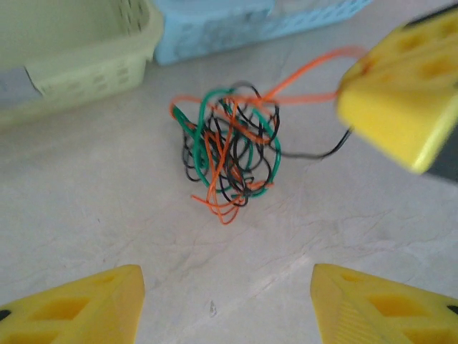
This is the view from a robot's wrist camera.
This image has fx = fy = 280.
**Question:** Suppose the planner flips the frame vertically. Which side, left or right, holds the perforated basket @ (72, 53)?
(a) left
(b) right
**Answer:** a

**Question:** In a top-bottom mirrored copy of this photo, which side shows the perforated basket @ (72, 53), left or right?
(a) left
(b) right
**Answer:** a

